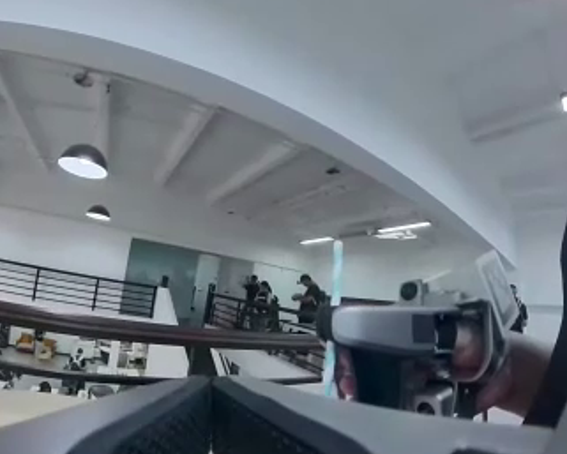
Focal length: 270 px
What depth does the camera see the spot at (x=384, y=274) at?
677 centimetres.
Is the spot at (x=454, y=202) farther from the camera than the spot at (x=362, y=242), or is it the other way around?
The spot at (x=362, y=242).
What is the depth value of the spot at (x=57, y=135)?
370 centimetres.
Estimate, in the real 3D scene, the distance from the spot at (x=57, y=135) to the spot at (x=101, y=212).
179 centimetres.
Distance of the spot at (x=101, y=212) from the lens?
461 centimetres.
